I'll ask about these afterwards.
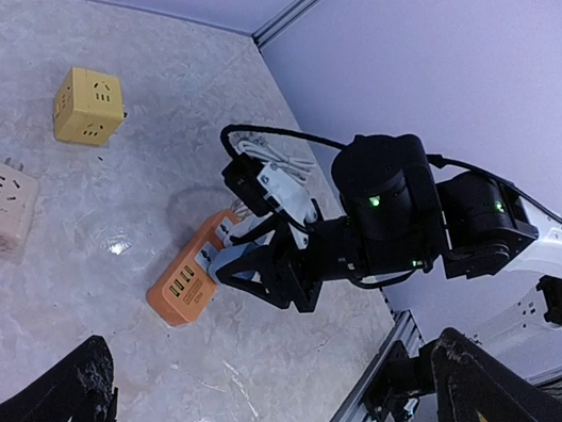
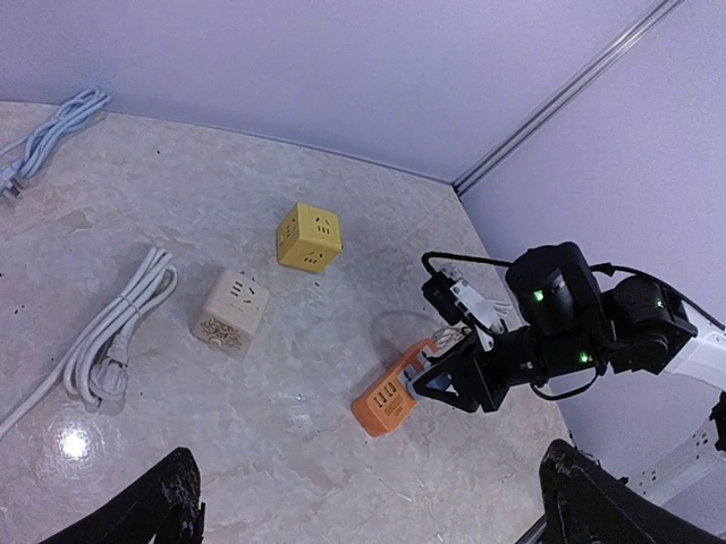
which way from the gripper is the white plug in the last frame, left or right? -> left
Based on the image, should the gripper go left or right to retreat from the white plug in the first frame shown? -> right
